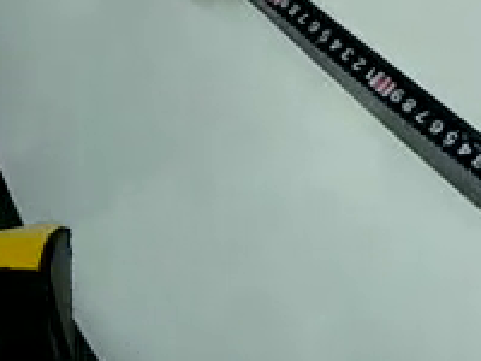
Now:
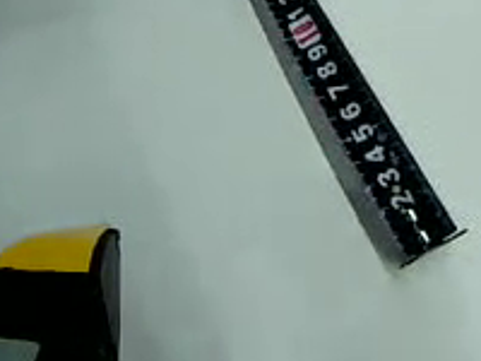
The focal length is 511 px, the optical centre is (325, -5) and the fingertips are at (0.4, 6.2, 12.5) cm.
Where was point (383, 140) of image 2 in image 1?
[466, 138]
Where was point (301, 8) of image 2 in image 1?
[373, 68]
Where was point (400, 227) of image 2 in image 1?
out of view
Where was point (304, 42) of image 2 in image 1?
[384, 91]
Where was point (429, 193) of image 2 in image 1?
out of view
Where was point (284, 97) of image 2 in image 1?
[383, 134]
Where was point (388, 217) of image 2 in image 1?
out of view
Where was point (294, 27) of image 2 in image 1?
[373, 83]
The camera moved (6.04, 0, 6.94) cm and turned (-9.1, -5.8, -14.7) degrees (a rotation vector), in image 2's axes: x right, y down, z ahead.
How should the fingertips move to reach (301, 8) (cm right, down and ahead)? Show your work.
In image 1: (373, 68)
Lens distortion: small
Corrected for the turn = (373, 68) rotated by (9.1, 5.8, 14.7) degrees = (415, 4)
Disparity in x = 415 - 301 = 114 px
Pixels from centre = 415 - 325 = 90 px
Depth = (focal length * move right - pixels from centre * move ahead) / disparity = (511 * 6.04 - 90 * 6.94) / 114 = (3086.44 - 624.6) / 114 = 2461.84 / 114 = 21.6 cm
Right of the camera = (x - centre x) * depth / focal length = (301 - 325) * 21.6 / 511 = -1.0 cm
Down from the camera = (y - centre y) * depth / focal length = (8 - (-5)) * 21.6 / 511 = 0.5 cm
From the fingertips = (right, down, depth) - fingertips = (-1.0, 0.5, 21.6) - (0.4, 6.2, 12.5) = (-1.4, -5.7, 9.1) cm
Would the fingertips close on that exact spot? no
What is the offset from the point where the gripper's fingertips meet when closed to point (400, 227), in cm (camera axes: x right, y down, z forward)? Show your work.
In image 1: out of view, so can't triangulate
Estimated depth: about 16.2 cm
Right of the camera: about 2.6 cm
Down from the camera: about 8.0 cm
From the fingertips = (right, down, depth) - fingertips = (2.6, 8.0, 16.2) - (0.4, 6.2, 12.5) = (2.2, 1.8, 3.7) cm
Would the fingertips close on that exact spot? no
